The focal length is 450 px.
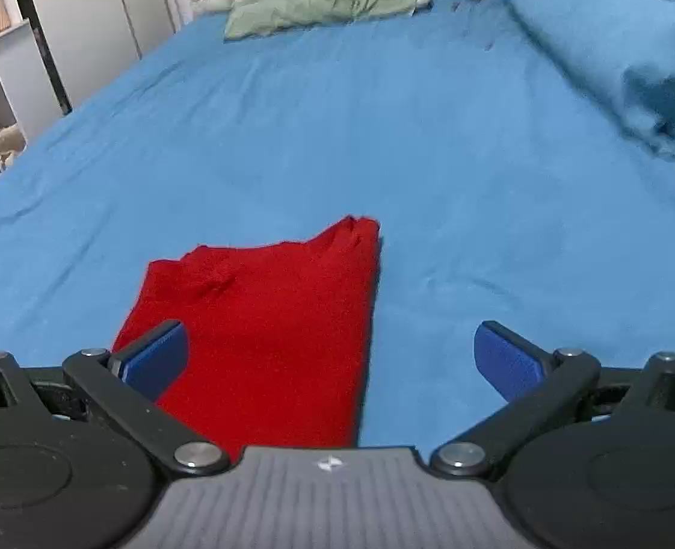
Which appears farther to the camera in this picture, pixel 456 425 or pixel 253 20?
pixel 253 20

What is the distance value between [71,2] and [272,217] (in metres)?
1.25

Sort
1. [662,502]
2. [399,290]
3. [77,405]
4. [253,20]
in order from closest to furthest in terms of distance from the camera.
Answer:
[662,502], [77,405], [399,290], [253,20]

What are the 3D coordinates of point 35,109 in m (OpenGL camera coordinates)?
(-0.843, 0.439, -0.976)

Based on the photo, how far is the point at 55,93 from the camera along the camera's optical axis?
1060mm

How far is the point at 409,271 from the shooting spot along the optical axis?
0.41 metres

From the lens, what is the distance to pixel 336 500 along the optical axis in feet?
0.17

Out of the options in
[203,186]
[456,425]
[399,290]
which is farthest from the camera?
[203,186]

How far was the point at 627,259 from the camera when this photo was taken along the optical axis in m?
0.35

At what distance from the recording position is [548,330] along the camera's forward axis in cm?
32.3

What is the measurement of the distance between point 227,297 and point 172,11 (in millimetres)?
1778

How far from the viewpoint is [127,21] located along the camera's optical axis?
1.39 meters

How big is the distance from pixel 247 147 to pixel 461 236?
1.240ft

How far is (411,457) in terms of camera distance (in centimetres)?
6.2

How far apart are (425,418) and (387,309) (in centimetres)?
11.2

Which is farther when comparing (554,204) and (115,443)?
(554,204)

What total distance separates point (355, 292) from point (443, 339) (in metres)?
0.08

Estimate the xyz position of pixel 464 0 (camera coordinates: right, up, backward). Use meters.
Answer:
(0.417, 0.866, -1.202)

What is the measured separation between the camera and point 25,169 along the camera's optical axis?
2.431ft

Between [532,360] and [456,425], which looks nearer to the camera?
[532,360]

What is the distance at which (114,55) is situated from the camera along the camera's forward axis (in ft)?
4.40

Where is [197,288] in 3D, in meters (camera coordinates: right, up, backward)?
(-0.129, -0.014, -0.400)

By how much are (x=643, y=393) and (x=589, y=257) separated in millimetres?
352
